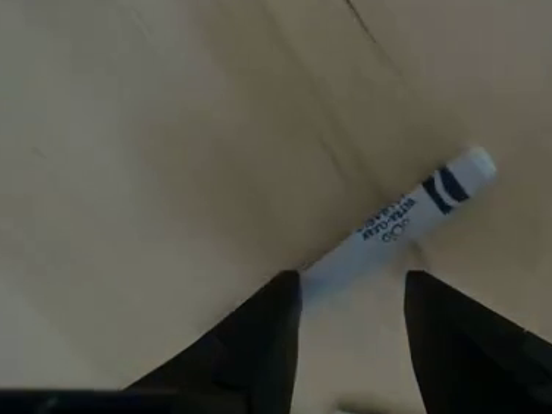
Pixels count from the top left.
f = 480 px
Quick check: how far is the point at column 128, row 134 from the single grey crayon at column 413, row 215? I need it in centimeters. ~6.6 cm
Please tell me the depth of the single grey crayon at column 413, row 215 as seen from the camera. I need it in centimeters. ~10.7 cm
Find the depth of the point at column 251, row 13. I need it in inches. ~3.8 in
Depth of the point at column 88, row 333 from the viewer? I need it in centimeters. ~12.8 cm
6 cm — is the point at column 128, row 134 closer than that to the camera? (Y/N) N
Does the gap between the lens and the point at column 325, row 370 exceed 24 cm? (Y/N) N
